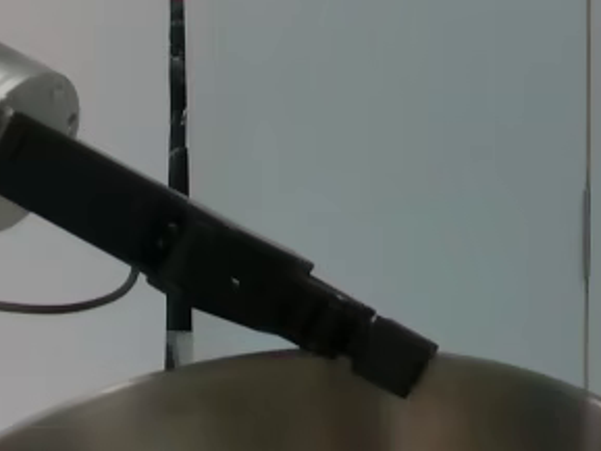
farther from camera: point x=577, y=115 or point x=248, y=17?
Of point x=577, y=115 and point x=248, y=17, the more remote from the camera is point x=248, y=17.
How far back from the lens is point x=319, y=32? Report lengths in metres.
Point x=319, y=32 has a depth from the camera of 0.814 meters.
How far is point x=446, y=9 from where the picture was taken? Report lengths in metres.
In camera coordinates, point x=446, y=9 has a depth of 0.722 meters.
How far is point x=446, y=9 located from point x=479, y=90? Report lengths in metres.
In the real scene, point x=446, y=9 and point x=479, y=90 are separated by 0.054 meters, point to point.
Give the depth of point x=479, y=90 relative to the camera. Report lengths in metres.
Point x=479, y=90 sits 0.703 meters from the camera.
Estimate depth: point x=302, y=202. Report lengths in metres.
In this image, the depth of point x=302, y=202 is roughly 0.836 meters.
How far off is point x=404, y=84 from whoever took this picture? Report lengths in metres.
The camera's distance to point x=404, y=84 comes out to 0.752 meters.
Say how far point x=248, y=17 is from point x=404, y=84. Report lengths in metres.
The distance from point x=248, y=17 to point x=404, y=84 is 0.165 meters.
